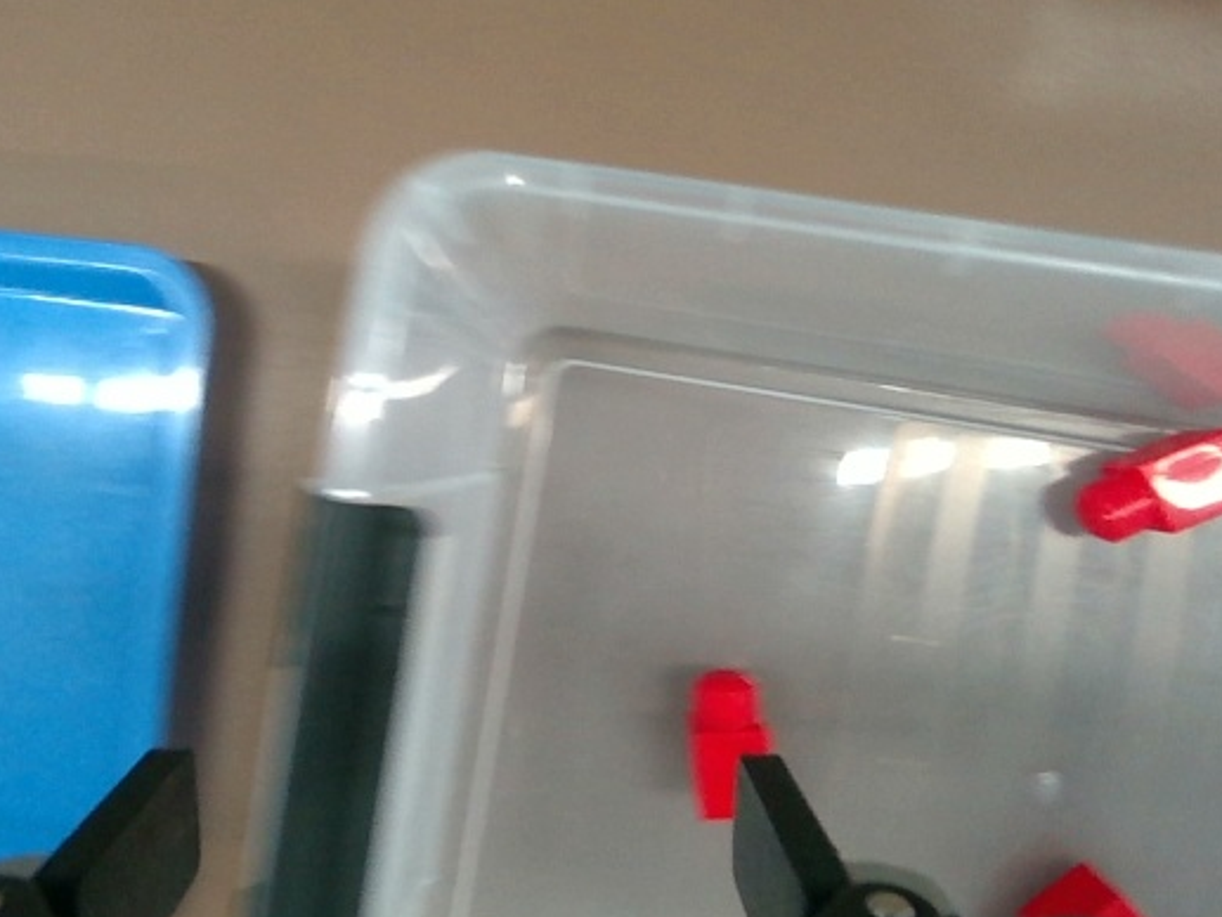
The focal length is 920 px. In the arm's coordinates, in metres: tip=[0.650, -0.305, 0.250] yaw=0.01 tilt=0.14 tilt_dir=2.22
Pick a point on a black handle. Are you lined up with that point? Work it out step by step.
Black handle: at (339, 762)
Going straight down, the gripper lands at: (549, 611)
Gap right in the image ≈ -0.050 m
Gap up in the image ≈ -0.019 m
Image right, in the arm's axes = (cos(yaw), sin(yaw)) = (cos(0.01), sin(0.01)) = (1.000, 0.010)
Image up, in the arm's axes = (-sin(yaw), cos(yaw)) = (-0.010, 1.000)
Move = gap right × image right + gap up × image up = -0.050 × (1.000, 0.010) + (-0.019) × (-0.010, 1.000) = (-0.050, -0.019) m
Goal = tip + move = (0.650, -0.305) + (-0.050, -0.019) = (0.600, -0.324) m
Distance to move = √((-0.050)² + (-0.019)²) = 0.053 m
Lined up (within 0.02 m)? 0.053 ≥ 0.02, so no
